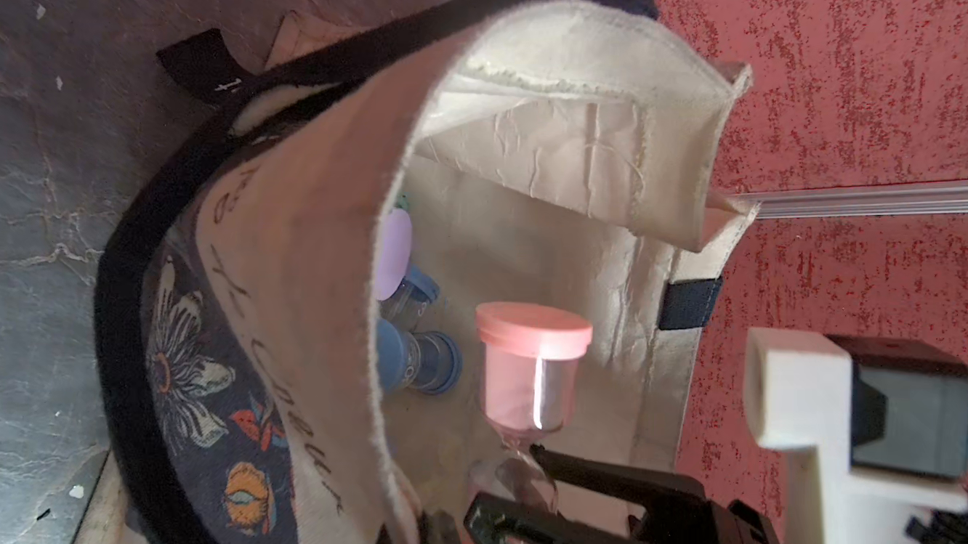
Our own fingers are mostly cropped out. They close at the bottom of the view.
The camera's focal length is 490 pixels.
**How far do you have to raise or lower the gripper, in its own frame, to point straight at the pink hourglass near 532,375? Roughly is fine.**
4 cm down

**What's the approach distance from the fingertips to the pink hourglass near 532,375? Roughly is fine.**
about 9 cm

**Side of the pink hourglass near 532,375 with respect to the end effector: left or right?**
right

